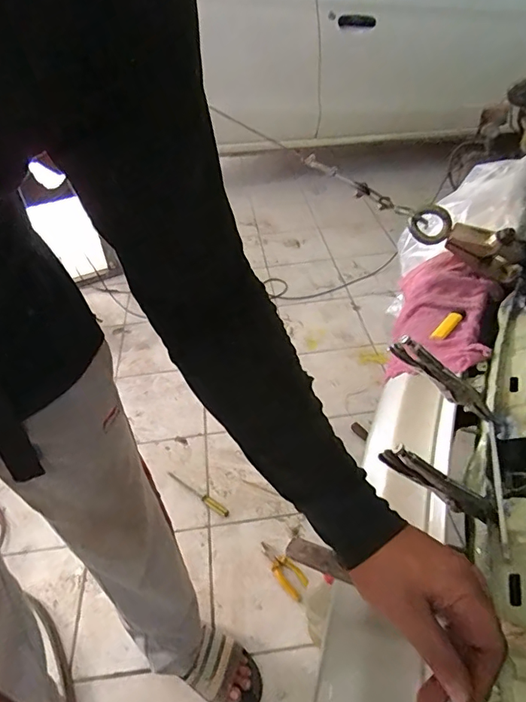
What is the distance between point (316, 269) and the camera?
2.217 meters

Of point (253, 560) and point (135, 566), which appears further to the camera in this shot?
point (253, 560)

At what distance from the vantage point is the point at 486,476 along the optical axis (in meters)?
0.534

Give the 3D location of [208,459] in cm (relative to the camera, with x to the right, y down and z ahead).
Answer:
(-16.2, 31.8, 143.3)

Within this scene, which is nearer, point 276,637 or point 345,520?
point 345,520

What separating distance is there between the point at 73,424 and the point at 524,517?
495mm

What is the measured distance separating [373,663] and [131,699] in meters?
0.800

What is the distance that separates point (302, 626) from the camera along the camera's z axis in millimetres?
1071

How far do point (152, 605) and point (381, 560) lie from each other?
634 millimetres

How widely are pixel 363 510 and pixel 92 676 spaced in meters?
0.968

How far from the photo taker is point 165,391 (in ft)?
5.499

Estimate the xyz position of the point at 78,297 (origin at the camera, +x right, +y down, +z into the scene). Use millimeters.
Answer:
(-211, -62, 555)

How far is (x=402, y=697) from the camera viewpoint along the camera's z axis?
414 mm

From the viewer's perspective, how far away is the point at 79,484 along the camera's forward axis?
599mm

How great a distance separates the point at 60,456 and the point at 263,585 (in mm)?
752

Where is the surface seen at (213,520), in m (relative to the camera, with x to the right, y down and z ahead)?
(-0.131, 0.444, 1.279)

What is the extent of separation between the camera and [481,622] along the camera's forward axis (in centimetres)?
32.9

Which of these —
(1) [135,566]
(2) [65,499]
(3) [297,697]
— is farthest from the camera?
(3) [297,697]

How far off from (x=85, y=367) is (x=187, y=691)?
2.663ft

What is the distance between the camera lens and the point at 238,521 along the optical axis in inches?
50.12

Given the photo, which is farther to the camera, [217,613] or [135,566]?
[217,613]

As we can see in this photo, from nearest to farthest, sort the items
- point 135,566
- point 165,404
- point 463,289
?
point 135,566 < point 463,289 < point 165,404

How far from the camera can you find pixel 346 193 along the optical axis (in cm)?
269.3
